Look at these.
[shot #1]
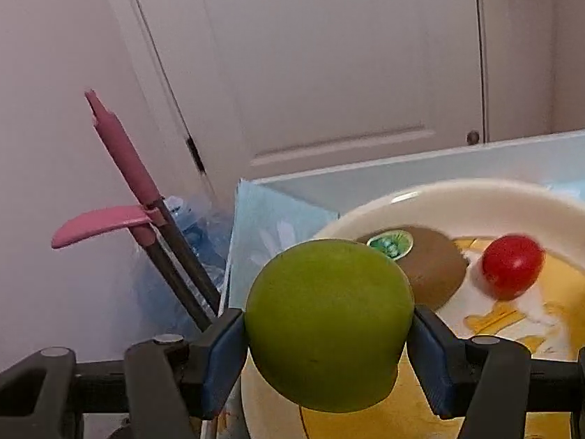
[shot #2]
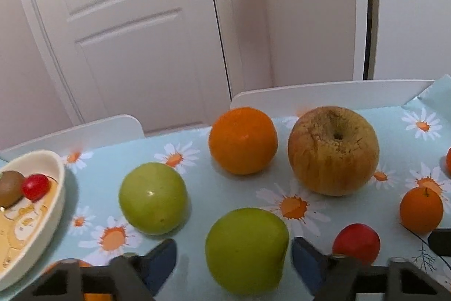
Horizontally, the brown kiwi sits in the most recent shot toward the left.
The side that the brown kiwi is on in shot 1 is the right.
